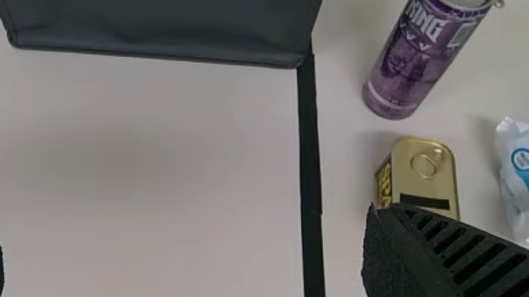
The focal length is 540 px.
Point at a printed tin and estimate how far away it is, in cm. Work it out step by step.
Position in the image: (419, 175)
Opposite edges: (378, 170), (456, 181)
Apparent span = sqrt((456 - 378)**2 + (181 - 170)**2) = 79 px
Physical span ~ 6.4 cm
Distance from the camera = focal length * physical span / apparent span = 540 * 6.4 / 79 = 43.7 cm
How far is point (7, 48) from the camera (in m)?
0.526
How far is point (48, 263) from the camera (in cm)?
43.7
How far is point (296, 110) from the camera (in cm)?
52.0
